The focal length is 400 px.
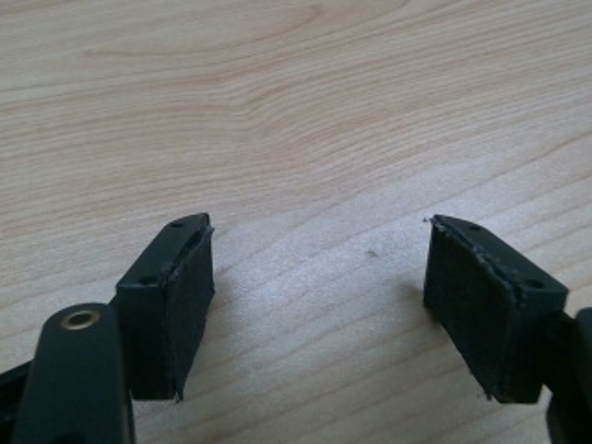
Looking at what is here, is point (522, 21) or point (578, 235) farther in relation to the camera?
point (522, 21)

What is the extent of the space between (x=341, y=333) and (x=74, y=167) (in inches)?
3.88

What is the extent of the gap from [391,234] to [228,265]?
0.156 ft

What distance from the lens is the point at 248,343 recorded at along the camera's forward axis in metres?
0.10

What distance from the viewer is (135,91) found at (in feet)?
0.48

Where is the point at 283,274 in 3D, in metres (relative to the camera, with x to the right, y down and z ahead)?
(-0.003, 0.014, 0.110)

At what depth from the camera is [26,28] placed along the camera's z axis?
0.16 metres

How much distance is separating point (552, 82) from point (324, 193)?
4.00 inches

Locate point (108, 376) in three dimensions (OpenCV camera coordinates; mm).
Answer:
(-24, 20, 51)

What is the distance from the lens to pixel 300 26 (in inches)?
6.57

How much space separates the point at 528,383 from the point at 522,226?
65 mm

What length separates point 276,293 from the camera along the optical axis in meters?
0.11

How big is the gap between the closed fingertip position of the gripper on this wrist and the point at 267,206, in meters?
0.02

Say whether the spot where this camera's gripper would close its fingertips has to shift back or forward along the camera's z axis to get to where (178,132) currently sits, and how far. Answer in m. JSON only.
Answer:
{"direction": "forward", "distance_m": 0.022}

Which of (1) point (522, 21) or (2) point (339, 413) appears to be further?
(1) point (522, 21)

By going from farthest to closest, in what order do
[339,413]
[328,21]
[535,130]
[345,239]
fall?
[328,21] → [535,130] → [345,239] → [339,413]

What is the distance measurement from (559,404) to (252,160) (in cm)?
10.0

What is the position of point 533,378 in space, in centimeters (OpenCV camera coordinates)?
(3.9, 2.6, 6.8)

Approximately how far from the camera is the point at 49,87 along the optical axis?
0.15 metres

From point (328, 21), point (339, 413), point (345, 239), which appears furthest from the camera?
point (328, 21)

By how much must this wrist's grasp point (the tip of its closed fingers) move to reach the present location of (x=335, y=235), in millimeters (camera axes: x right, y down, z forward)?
(6, -4, 3)

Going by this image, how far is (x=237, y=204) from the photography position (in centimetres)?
12.2

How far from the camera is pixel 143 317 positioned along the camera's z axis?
65mm

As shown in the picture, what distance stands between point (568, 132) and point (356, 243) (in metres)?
0.09

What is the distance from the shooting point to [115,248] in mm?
113

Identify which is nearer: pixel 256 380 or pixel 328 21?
pixel 256 380

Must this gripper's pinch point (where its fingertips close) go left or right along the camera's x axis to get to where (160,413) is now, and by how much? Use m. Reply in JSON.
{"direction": "left", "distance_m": 0.037}
